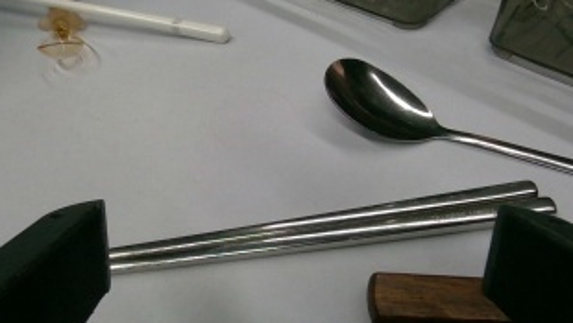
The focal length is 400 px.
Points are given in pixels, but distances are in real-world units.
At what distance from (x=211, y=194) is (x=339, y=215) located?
51 mm

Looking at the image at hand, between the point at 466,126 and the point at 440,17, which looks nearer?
the point at 466,126

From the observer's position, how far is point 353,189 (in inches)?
6.05

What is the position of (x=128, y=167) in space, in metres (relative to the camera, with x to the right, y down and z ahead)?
(-0.071, 0.002, 0.175)

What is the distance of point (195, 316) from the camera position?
0.126 m

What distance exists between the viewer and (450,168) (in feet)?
0.511

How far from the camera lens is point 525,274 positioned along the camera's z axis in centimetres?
7.9

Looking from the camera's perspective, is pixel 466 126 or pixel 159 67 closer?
pixel 466 126

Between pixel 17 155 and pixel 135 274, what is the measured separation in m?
0.104

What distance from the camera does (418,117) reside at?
6.58 inches

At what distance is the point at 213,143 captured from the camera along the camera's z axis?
179 millimetres

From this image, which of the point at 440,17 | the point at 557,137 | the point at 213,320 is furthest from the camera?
the point at 440,17

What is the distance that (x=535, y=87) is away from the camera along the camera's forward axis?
7.11 inches

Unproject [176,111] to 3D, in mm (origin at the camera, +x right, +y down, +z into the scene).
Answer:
(-55, -25, 196)

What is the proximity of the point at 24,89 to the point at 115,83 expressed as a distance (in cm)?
6.0

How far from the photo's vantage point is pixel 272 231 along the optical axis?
143 millimetres

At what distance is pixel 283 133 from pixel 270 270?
0.214 ft

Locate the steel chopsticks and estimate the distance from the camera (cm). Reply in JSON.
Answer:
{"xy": [326, 227], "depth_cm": 14.2}
